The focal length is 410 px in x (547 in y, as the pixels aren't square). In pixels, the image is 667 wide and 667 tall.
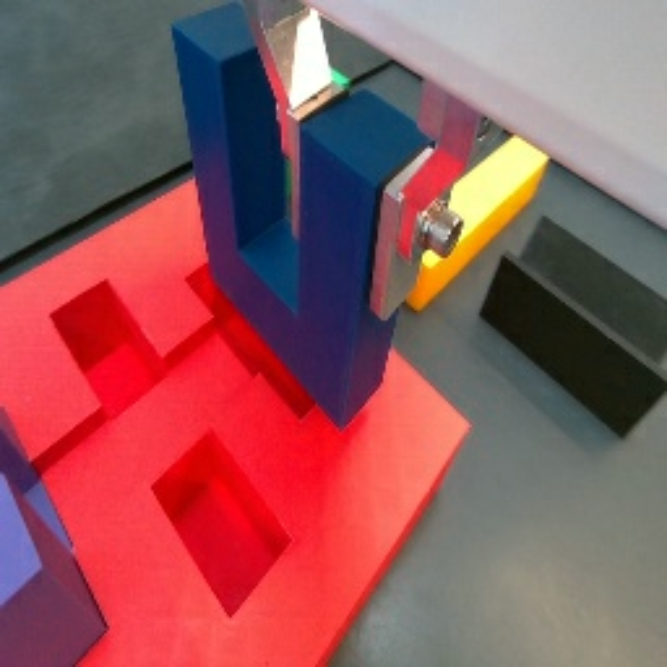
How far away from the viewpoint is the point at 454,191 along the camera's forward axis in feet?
1.153

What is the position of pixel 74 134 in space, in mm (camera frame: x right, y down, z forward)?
(-208, -126, 335)

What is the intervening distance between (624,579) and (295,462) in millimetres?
198

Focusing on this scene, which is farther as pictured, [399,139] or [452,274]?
[452,274]

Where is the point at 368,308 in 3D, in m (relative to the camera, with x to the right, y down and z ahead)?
(0.015, -0.007, 0.144)

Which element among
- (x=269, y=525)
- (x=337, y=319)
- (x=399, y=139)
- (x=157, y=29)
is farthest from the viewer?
(x=157, y=29)

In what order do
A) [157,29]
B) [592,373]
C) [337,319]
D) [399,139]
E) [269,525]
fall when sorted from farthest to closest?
[157,29], [592,373], [269,525], [337,319], [399,139]

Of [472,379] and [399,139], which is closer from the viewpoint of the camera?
[399,139]

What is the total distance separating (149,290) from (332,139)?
16.3cm

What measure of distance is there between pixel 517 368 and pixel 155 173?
0.335m

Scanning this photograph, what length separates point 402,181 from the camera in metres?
0.114

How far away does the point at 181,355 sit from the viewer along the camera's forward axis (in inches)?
8.99

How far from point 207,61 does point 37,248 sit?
264 millimetres

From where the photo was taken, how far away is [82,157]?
0.338 m

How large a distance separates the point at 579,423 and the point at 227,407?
242mm

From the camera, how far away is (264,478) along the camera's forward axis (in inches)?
7.47

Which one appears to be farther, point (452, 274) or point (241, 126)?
point (452, 274)

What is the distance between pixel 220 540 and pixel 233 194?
0.136 metres

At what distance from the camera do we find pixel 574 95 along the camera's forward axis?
61 mm

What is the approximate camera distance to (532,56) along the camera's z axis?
0.205ft

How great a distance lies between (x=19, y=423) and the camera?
0.193 metres

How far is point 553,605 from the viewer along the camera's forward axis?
0.222 meters

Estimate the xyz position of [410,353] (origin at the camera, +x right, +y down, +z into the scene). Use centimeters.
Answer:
(6.3, 0.9, 30.4)
